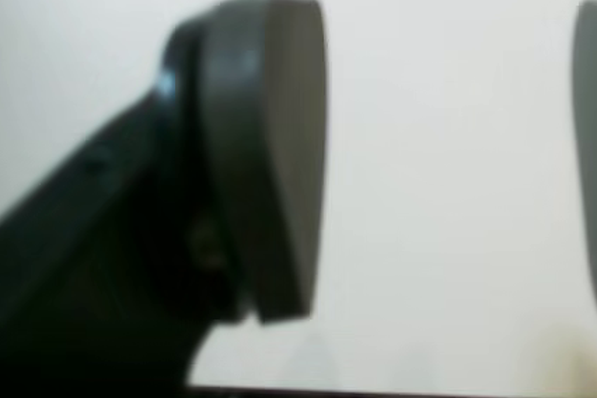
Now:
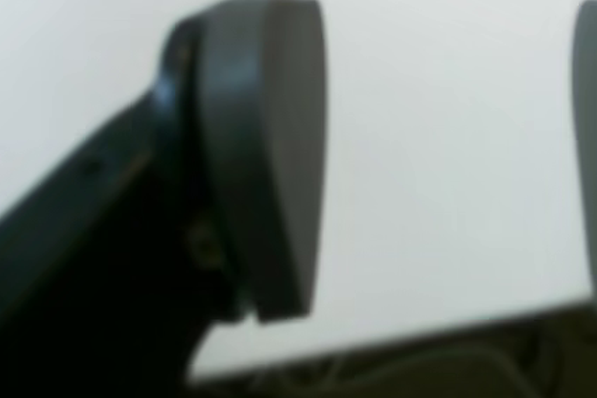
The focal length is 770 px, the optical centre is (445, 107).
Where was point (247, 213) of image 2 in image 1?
on the gripper
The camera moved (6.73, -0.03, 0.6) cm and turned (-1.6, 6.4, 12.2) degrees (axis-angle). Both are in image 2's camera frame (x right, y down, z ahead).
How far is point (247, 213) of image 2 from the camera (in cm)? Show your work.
Match in image 1: it moves with the camera, so can't triangulate
Estimated depth: about 8.5 cm
